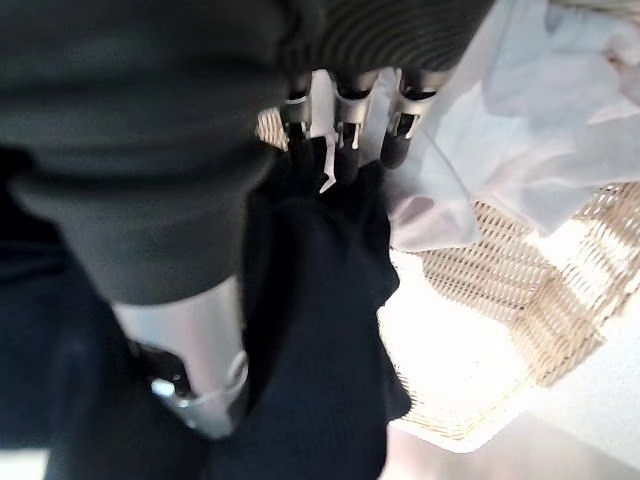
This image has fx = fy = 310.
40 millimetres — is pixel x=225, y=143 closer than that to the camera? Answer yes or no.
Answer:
No.
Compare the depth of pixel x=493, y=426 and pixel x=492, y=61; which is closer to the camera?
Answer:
The nearer one is pixel x=492, y=61.
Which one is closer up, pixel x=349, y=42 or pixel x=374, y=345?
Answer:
Pixel x=349, y=42 is closer.
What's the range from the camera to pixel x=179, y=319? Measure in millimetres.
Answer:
Somewhere near 66 millimetres.
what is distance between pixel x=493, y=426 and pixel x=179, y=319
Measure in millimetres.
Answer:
I'd say 407 millimetres.
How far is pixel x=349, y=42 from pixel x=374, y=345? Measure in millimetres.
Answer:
Best guess: 87 millimetres.
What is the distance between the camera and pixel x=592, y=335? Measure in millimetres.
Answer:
Roughly 251 millimetres from the viewpoint.
